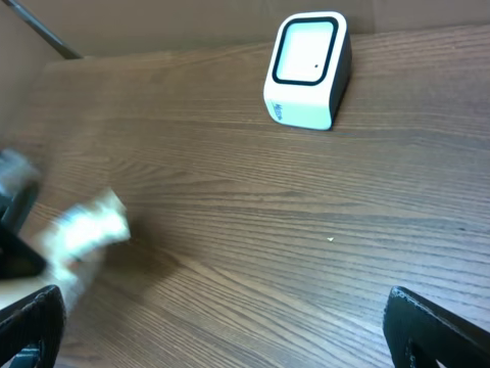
Compared with the jaws, the scanner near (308,70) is off to the right.
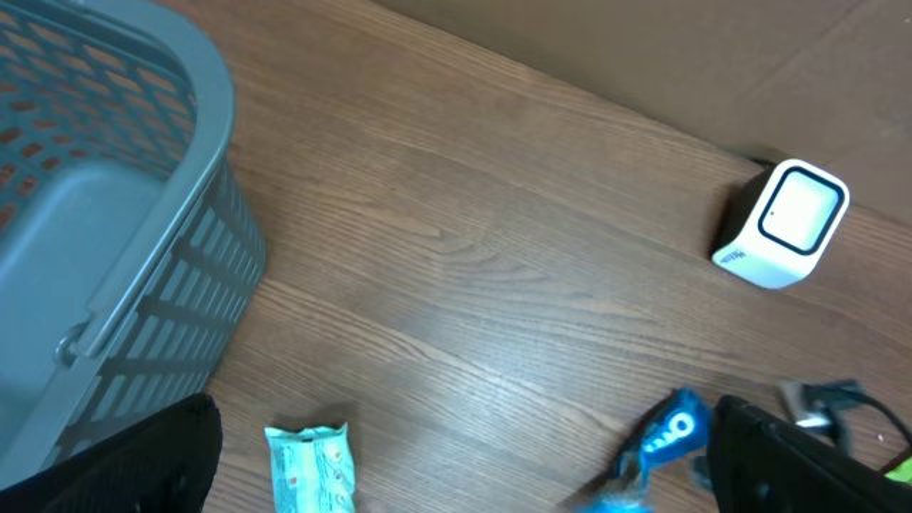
Compared with the jaws, the blue packet is off to the right.
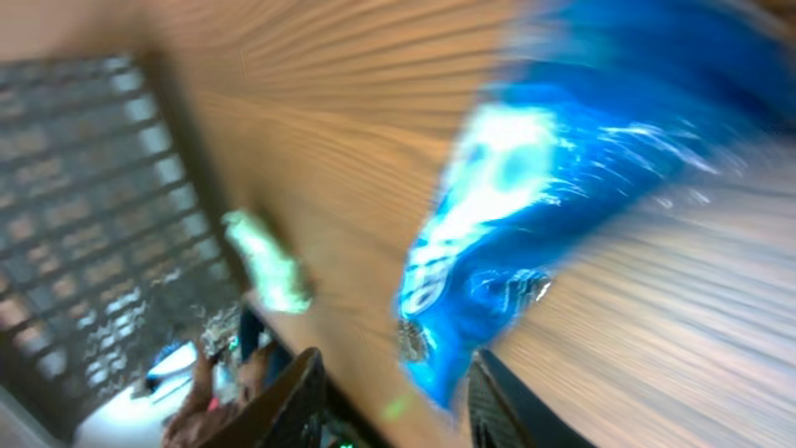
Compared with the jaws, the blue packet near (522,237) is off to the right.
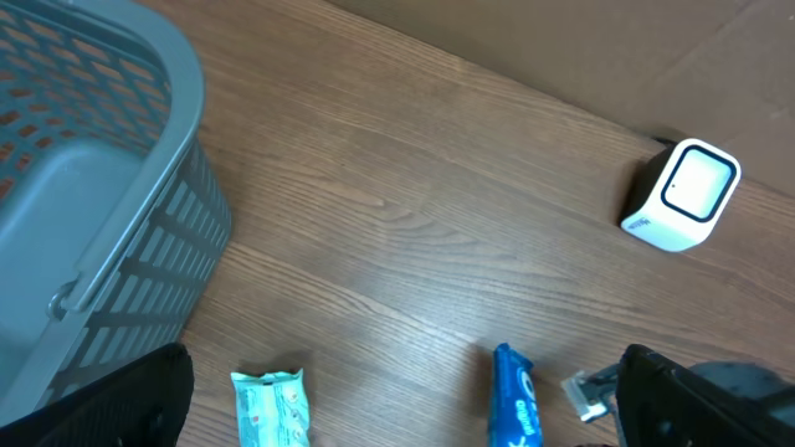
Compared with the jaws, the packet is off to the right.
